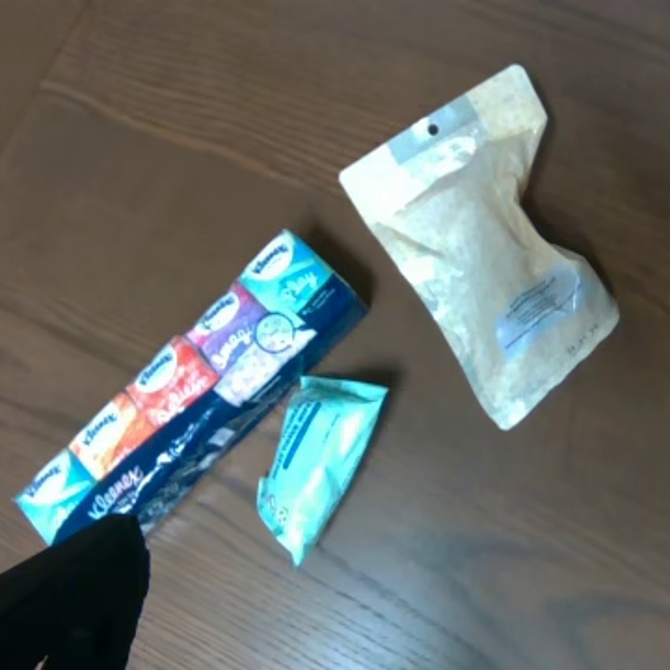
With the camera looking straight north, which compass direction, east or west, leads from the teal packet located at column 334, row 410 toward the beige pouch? East
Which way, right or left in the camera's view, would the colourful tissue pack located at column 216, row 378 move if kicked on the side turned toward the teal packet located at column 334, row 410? Left
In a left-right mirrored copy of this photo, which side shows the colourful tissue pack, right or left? Right
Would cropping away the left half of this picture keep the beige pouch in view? Yes
